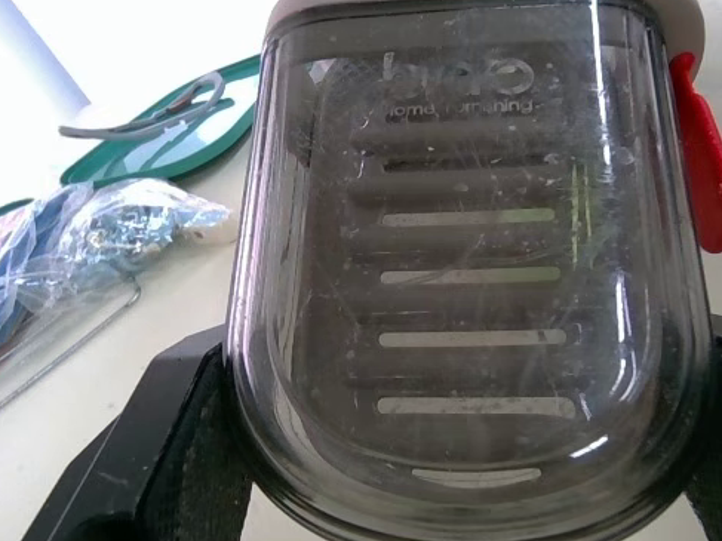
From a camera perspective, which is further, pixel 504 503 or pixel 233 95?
pixel 233 95

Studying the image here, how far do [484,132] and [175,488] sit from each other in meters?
0.061

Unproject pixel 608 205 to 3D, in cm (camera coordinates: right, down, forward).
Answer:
(3.3, -0.9, 7.5)

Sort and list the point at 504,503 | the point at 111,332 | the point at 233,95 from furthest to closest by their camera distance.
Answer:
the point at 233,95 > the point at 111,332 > the point at 504,503

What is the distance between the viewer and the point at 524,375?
0.070 metres

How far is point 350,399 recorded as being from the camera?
0.240 ft

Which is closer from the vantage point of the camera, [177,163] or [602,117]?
[602,117]

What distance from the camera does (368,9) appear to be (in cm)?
9.1

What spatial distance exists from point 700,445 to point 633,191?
34 millimetres

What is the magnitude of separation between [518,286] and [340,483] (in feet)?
0.110

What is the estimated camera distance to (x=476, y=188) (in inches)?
3.14

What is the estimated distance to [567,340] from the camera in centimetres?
7.0

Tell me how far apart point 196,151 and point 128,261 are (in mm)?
127

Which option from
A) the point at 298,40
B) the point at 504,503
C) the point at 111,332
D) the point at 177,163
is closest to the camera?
the point at 504,503

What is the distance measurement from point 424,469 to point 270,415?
0.021 meters

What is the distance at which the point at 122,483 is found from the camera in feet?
0.197

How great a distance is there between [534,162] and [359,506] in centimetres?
5.1

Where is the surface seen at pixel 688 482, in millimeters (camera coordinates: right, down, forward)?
(41, 27, 69)

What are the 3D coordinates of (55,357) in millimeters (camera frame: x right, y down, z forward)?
(-155, 45, 301)

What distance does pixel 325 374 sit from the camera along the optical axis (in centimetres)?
7.5

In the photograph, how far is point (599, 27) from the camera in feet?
0.272

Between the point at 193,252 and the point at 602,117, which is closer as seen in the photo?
the point at 602,117

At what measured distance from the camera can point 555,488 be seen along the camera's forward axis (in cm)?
6.6
